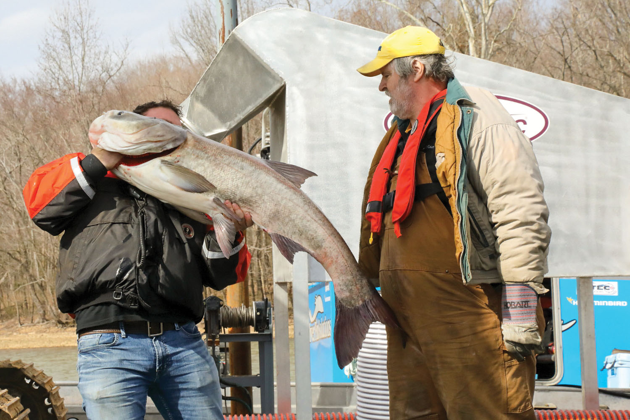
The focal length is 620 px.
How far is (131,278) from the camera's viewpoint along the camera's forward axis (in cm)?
236

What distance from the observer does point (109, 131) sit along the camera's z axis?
2.48m

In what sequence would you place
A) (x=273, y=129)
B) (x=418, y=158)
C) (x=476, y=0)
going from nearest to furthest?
(x=418, y=158) → (x=273, y=129) → (x=476, y=0)

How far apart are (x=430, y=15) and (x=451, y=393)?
20.9 m

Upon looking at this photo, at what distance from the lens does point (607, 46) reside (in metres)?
20.5

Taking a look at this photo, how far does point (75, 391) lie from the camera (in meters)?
5.95

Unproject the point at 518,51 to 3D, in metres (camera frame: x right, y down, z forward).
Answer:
(7.19, -5.60, 21.94)

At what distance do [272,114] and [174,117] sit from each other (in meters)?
2.33

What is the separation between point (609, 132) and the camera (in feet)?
15.3

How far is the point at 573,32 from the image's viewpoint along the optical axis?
2145cm

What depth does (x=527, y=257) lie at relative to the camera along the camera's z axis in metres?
2.41

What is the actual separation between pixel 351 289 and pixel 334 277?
90 mm

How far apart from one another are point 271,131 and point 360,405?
91.4 inches

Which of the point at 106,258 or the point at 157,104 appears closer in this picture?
the point at 106,258

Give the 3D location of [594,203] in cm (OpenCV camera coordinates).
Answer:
(207, -5, 459)

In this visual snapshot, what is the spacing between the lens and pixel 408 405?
9.26 ft

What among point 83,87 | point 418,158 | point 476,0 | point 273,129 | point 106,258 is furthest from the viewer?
point 83,87

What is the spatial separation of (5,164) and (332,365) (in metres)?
19.7

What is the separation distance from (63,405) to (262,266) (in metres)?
16.4

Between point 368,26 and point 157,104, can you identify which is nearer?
point 157,104

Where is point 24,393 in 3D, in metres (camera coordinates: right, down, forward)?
(-2.04, 1.29, 4.37)

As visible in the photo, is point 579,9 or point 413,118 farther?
point 579,9

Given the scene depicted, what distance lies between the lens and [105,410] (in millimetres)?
2305
